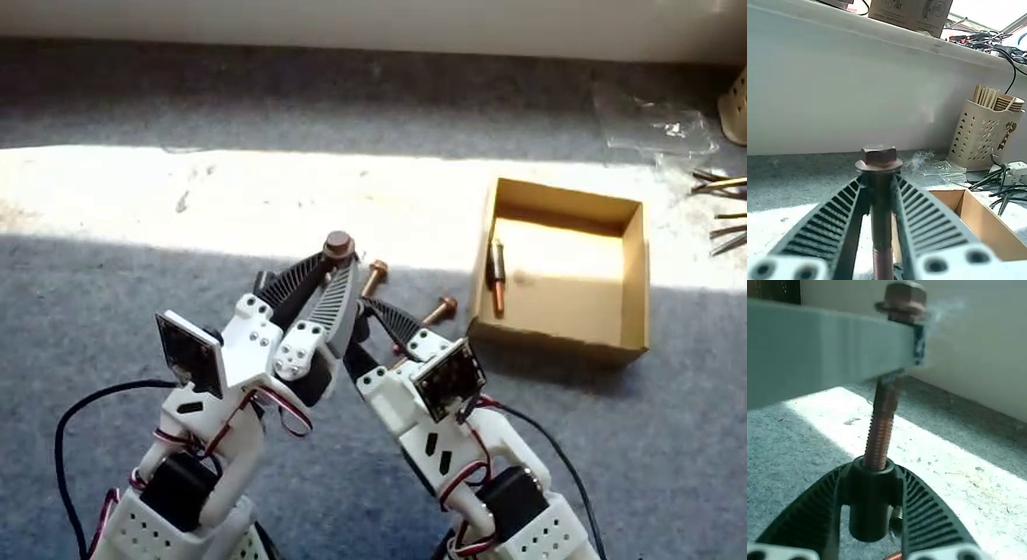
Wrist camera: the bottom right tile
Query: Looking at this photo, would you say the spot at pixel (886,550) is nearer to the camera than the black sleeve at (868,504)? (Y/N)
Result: N
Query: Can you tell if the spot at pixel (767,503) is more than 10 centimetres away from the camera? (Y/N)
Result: Y
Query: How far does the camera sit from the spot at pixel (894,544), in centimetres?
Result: It's about 23.4 centimetres away.
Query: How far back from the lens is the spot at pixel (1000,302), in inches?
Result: 16.1 inches from the camera.
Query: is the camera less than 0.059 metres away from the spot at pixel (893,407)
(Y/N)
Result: N
